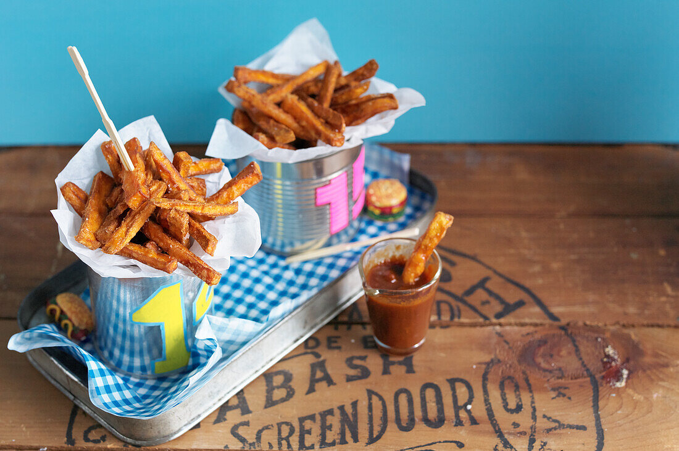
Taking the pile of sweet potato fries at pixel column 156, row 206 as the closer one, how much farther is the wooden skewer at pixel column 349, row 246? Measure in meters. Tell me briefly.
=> It's 0.151 meters deeper.
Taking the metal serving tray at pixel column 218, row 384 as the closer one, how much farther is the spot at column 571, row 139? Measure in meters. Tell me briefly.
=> It's 0.285 meters deeper.
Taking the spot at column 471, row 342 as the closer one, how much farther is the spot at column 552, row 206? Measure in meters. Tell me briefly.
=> It's 0.134 meters deeper.
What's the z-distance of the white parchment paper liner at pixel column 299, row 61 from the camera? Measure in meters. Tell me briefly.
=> Somewhere near 0.871 meters.
